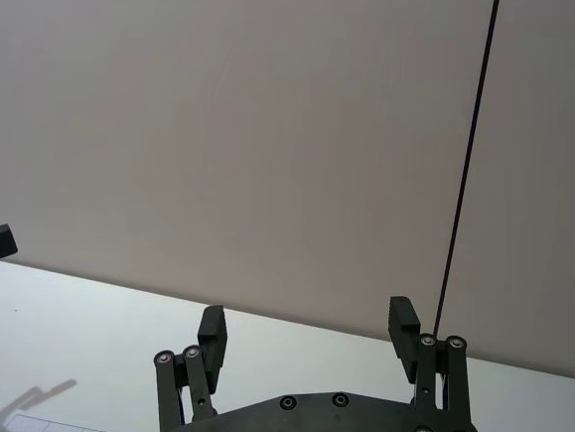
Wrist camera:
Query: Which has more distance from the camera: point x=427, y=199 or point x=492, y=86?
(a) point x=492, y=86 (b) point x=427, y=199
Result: (b)
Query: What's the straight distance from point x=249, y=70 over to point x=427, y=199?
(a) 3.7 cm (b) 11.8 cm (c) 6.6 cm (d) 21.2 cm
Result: (d)
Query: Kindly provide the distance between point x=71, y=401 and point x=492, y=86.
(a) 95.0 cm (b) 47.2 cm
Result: (b)
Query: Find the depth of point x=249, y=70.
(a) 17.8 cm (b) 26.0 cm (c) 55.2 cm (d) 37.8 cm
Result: (d)
